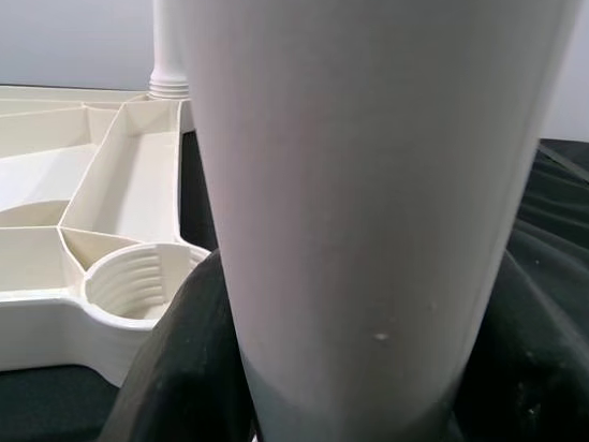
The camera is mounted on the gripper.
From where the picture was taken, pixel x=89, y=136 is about 37.8 centimeters away.
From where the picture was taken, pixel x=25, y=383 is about 16.6 centimeters away.
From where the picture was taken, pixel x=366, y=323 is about 5.2 centimeters away.
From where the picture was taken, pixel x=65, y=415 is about 15.6 centimeters away.
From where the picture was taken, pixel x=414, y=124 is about 4.7 centimeters away.
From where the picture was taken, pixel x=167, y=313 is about 6.4 centimeters away.
